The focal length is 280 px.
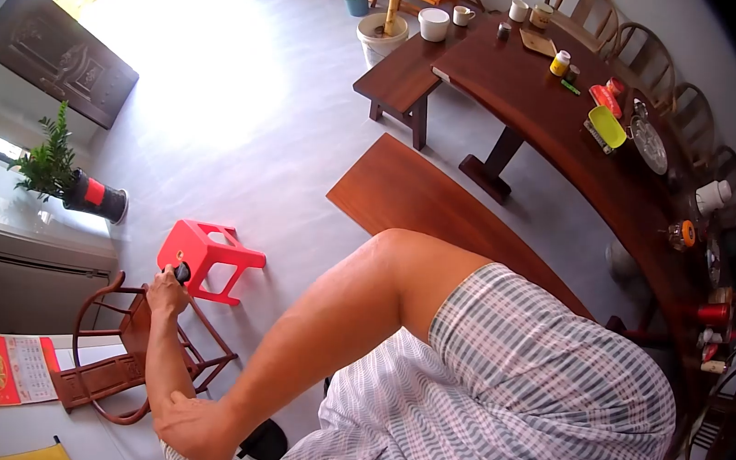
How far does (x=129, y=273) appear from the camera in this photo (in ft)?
5.748

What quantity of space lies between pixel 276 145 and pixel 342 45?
3.019ft

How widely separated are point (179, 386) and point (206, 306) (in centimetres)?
130.8

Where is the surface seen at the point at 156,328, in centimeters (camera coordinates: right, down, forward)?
(-38.6, 17.7, 38.4)

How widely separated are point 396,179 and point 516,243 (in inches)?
20.91

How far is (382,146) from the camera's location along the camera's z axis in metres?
1.093

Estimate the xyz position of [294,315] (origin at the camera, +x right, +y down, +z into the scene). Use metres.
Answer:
(-0.063, 0.073, 0.227)

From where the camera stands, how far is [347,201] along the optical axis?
1025mm

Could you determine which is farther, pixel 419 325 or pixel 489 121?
pixel 489 121

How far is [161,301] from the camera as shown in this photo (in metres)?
0.435

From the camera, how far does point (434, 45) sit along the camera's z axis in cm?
125.2

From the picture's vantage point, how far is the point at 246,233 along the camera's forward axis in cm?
159.2

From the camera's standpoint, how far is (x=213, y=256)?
1137 mm

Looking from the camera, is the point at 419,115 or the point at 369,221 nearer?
the point at 369,221

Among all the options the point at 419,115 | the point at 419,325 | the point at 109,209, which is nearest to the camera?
the point at 419,325

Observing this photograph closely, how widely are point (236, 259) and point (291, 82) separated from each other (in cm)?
127.9

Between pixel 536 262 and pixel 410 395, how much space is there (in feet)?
3.269

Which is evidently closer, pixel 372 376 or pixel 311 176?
pixel 372 376

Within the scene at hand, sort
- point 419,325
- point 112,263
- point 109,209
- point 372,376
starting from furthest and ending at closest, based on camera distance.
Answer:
point 112,263
point 109,209
point 372,376
point 419,325

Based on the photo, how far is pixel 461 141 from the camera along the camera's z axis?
1.754 m

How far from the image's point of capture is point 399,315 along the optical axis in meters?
0.229

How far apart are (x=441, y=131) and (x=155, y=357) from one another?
185.9 centimetres

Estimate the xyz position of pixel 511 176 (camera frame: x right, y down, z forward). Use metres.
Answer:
(0.778, -0.296, 1.369)
